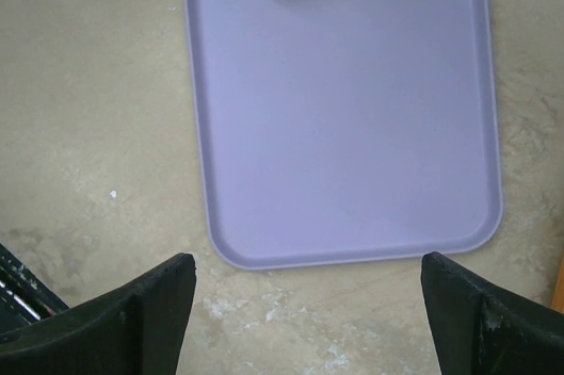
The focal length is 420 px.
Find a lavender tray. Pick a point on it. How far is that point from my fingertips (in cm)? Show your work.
Where the fingertips would meet: at (307, 260), depth ≈ 15.0 cm
Lavender tray: at (342, 66), depth ≈ 31.8 cm
Ahead = object depth - fingertip depth = 31.8 - 15.0 = 16.8 cm
Right of the fingertips ≈ 2.5 cm
Down from the fingertips ≈ -12.9 cm
Total distance = √(ahead² + right² + down²) = √(16.8² + 2.5² + (-12.9)²) = 21.3 cm
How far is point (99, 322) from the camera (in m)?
0.09
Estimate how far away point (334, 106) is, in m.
0.32
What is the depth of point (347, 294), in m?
0.33
